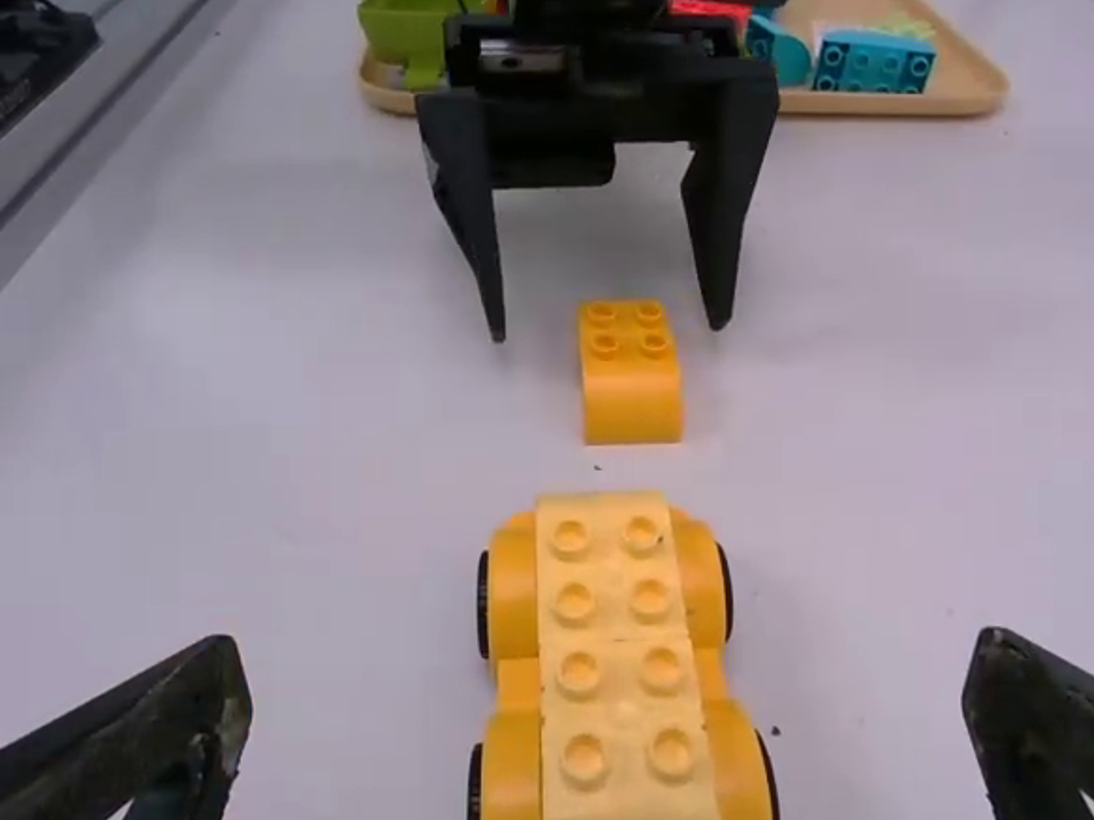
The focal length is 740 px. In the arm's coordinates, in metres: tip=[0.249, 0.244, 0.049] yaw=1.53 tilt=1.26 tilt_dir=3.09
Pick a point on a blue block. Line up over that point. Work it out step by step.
Blue block: at (858, 61)
Where the gripper would land: (596, 806)
Offset right in the image ~ 0.142 m
Offset up in the image ~ 0.382 m
Image right, in the arm's axes = (cos(yaw), sin(yaw)) = (cos(1.53), sin(1.53)) = (0.041, 0.999)
Image up, in the arm's axes = (-sin(yaw), cos(yaw)) = (-0.999, 0.041)
Move = offset right * image right + offset up * image up = 0.142 * (0.041, 0.999) + 0.382 * (-0.999, 0.041) = (-0.376, 0.158) m
New position = tip + move = (0.249, 0.244) + (-0.376, 0.158) = (-0.127, 0.402) m
Length of the move = sqrt((-0.376)**2 + 0.158**2) = 0.408 m
Already lined up (within 0.02 m)? 0.408 >= 0.02, so no
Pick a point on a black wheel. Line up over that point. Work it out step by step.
Black wheel: at (478, 751)
Where the gripper would land: (596, 806)
Offset right in the image ~ -0.025 m
Offset up in the image ~ 0.015 m
Image right, in the arm's axes = (cos(yaw), sin(yaw)) = (cos(1.53), sin(1.53)) = (0.041, 0.999)
Image up, in the arm's axes = (-sin(yaw), cos(yaw)) = (-0.999, 0.041)
Move = offset right * image right + offset up * image up = -0.025 * (0.041, 0.999) + 0.015 * (-0.999, 0.041) = (-0.016, -0.024) m
New position = tip + move = (0.249, 0.244) + (-0.016, -0.024) = (0.233, 0.220) m
Length of the move = sqrt((-0.016)**2 + (-0.024)**2) = 0.029 m
Already lined up (within 0.02 m)? 0.029 >= 0.02, so no
